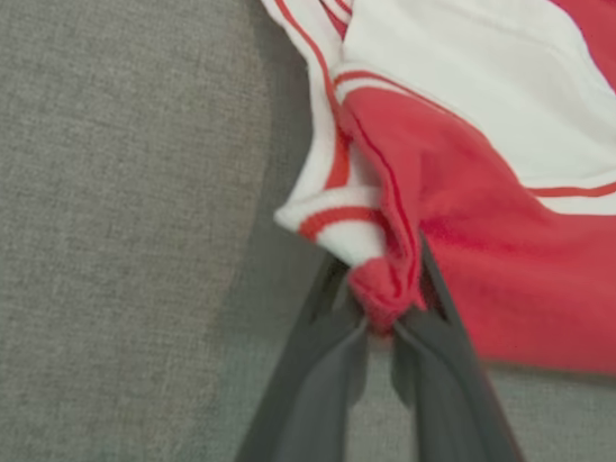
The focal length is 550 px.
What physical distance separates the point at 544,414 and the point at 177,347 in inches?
5.16

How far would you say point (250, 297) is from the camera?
16.3 cm

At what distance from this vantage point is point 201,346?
0.510ft

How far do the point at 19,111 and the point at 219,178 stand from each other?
2.18 inches

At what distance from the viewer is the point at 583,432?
0.20 metres

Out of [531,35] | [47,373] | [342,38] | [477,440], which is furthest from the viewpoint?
[531,35]

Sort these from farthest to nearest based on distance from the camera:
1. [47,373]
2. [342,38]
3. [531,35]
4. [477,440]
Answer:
[531,35], [342,38], [47,373], [477,440]

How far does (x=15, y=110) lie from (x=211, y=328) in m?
0.08

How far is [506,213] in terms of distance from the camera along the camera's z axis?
0.555 ft

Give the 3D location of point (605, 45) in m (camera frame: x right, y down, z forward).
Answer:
(0.151, -0.095, 0.261)

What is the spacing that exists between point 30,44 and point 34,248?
0.06 m

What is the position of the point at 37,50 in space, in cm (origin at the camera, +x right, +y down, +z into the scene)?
(-7.6, -5.1, 15.9)

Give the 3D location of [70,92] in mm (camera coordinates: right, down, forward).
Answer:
(-66, -39, 158)

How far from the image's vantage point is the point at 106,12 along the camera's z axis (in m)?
0.17

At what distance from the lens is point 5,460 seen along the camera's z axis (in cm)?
13.5

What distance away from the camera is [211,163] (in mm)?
168

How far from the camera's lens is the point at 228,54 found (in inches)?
7.08

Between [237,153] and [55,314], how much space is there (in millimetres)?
67

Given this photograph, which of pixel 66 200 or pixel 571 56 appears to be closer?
pixel 66 200

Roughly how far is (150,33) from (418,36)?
95 mm

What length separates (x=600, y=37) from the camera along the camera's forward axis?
26.0 centimetres

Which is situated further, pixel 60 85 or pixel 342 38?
pixel 342 38
